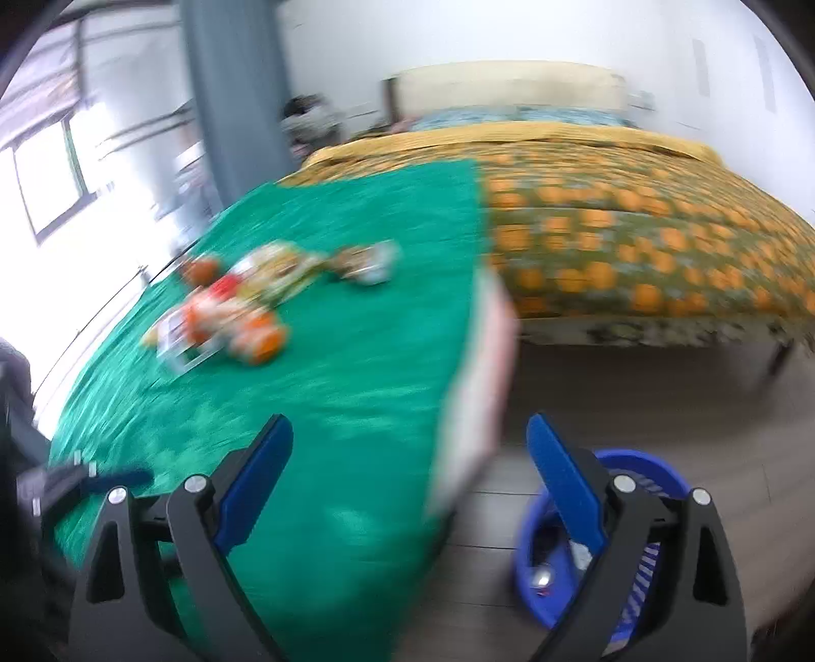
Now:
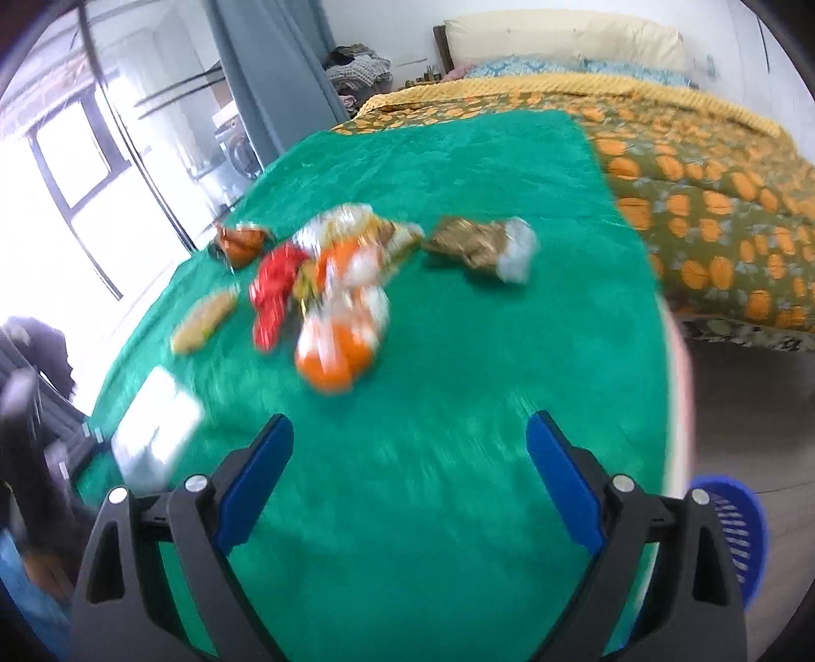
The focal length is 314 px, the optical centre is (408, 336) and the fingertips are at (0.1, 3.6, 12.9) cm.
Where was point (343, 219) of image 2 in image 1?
[270, 252]
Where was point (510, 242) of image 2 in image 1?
[376, 257]
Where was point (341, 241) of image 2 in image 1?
[266, 267]
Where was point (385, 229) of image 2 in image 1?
[300, 257]
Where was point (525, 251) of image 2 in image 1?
[387, 262]
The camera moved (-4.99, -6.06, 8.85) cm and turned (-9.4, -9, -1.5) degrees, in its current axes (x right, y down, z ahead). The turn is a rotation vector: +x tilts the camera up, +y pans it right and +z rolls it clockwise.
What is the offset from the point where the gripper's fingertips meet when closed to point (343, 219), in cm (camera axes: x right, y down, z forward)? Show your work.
Same point in image 1: (270, 252)
Lens distortion: too large to triangulate
Depth ≈ 23.1 cm
Right of the camera ≈ -5.1 cm
Down from the camera ≈ -9.2 cm
Offset = (right, down, depth) − fingertips = (-5.1, -9.2, 23.1) − (0.1, 3.6, 12.9) = (-5.2, -12.8, 10.2) cm
Is that point where the fingertips would close? no
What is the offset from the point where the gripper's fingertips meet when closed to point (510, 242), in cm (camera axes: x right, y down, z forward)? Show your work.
Same point in image 1: (376, 257)
Lens distortion: too large to triangulate
Depth ≈ 18.4 cm
Right of the camera ≈ 6.4 cm
Down from the camera ≈ -5.9 cm
Offset = (right, down, depth) − fingertips = (6.4, -5.9, 18.4) − (0.1, 3.6, 12.9) = (6.3, -9.5, 5.5) cm
Is that point where the fingertips would close? no
